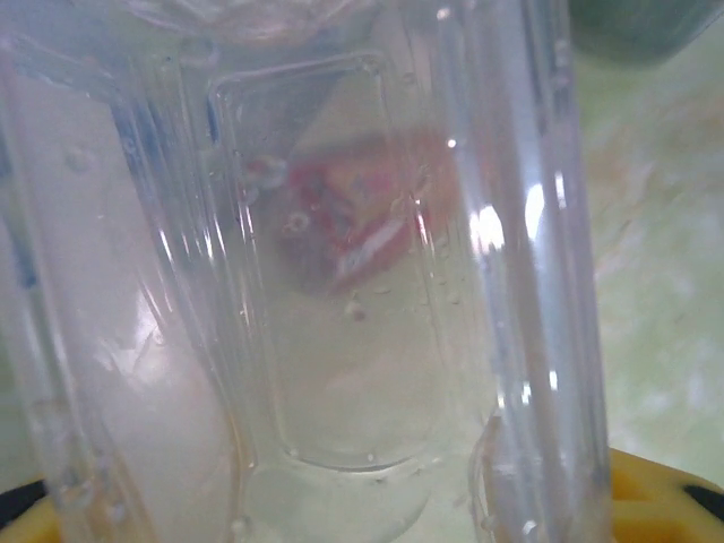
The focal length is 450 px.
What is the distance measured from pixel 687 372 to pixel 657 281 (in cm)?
6.2

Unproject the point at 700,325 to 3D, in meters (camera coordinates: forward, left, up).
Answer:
(0.292, -0.225, -0.036)

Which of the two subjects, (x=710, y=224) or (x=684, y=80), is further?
(x=684, y=80)

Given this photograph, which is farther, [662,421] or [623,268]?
[623,268]

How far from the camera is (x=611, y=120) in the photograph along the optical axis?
35.5 centimetres

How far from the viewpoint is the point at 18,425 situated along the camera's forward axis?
0.183 metres

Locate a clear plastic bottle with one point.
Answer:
[339,294]

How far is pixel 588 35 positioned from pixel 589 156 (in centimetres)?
11.5

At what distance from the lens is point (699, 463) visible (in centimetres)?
25.1

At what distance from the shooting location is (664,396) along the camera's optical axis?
26.3 cm

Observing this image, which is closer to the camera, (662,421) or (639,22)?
(662,421)

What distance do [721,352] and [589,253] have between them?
4.12 inches

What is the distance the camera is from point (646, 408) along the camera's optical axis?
25.7 centimetres

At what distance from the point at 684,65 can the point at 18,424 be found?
564 millimetres

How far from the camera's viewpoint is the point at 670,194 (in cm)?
33.7

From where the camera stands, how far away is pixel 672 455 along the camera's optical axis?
9.81 inches

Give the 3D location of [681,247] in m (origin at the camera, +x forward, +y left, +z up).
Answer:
(0.317, -0.230, 0.017)

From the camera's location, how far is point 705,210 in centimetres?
33.9
